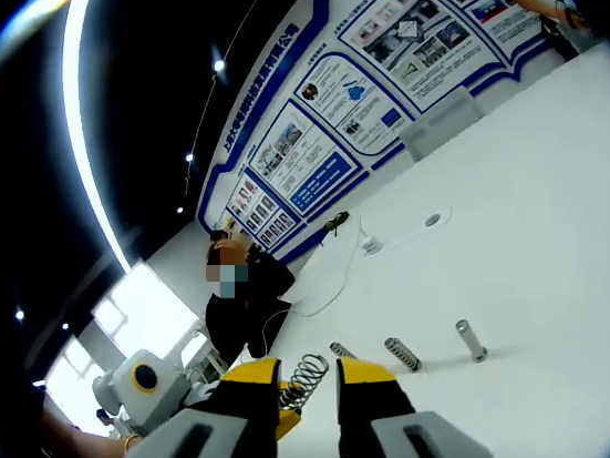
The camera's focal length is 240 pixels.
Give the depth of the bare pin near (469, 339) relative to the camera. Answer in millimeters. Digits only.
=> 144
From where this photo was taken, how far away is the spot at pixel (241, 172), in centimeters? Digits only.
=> 329.1
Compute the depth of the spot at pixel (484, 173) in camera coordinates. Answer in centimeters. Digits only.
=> 39.4
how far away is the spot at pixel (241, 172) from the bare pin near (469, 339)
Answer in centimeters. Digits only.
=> 345.3
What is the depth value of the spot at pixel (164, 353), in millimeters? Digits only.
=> 3496
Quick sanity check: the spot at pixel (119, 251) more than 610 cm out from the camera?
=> nope
